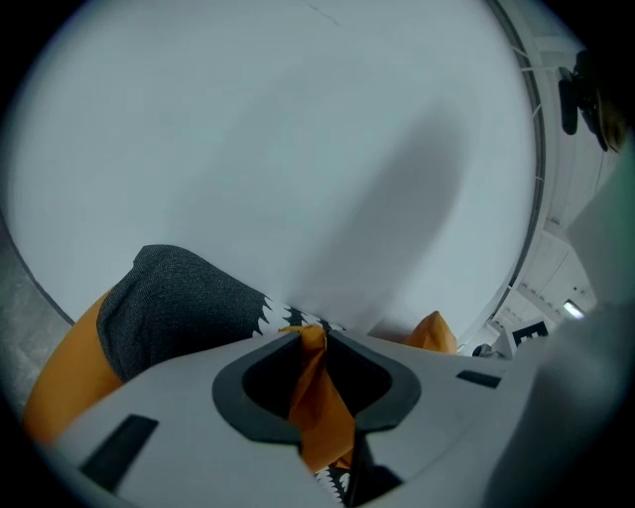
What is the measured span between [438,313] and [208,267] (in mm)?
406

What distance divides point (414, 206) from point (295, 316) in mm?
274

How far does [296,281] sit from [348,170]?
173 millimetres

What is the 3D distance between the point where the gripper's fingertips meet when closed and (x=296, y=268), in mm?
116

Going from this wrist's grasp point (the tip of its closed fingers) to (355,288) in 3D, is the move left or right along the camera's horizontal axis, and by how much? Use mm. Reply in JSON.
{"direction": "right", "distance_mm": 63}

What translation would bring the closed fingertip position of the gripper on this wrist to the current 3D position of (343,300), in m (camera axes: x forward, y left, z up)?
(0.164, -0.041, -0.034)

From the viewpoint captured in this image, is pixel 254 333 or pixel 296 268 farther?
pixel 296 268

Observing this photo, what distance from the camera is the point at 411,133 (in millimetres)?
175

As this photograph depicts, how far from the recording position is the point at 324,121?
0.14 metres

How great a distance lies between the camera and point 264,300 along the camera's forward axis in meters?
0.19

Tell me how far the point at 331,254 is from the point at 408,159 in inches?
7.75

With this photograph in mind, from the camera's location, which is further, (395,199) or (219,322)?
(395,199)

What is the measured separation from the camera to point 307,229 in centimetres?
19.6

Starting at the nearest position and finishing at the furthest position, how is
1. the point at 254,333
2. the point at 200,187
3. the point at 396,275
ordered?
the point at 200,187 → the point at 254,333 → the point at 396,275

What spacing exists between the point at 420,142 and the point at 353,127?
0.425 feet

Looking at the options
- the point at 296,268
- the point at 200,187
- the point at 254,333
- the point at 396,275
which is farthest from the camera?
the point at 396,275

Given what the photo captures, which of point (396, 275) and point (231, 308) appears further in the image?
point (396, 275)

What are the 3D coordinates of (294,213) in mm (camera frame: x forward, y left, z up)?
(182, 29, 50)

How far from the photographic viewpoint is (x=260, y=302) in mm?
187

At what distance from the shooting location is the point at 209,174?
0.13 meters

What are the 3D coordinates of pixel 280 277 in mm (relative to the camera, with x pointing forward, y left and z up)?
(212, 54, -34)

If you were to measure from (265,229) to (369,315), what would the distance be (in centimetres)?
29.2

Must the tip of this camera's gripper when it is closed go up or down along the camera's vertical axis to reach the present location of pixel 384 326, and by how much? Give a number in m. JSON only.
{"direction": "down", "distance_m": 0.150}

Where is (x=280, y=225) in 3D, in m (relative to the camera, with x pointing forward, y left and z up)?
(0.183, 0.047, 0.035)

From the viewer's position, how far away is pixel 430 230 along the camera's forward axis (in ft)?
0.90

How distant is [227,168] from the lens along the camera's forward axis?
13.6cm

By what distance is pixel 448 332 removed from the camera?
9.78 inches
